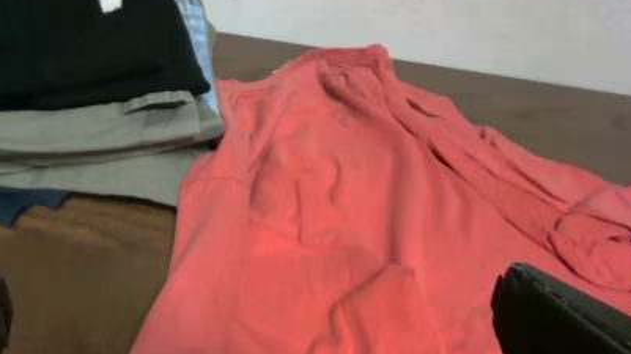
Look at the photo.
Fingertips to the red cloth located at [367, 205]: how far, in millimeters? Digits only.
288
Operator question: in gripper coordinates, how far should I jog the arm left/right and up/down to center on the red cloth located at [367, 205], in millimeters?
82 right; 150 down
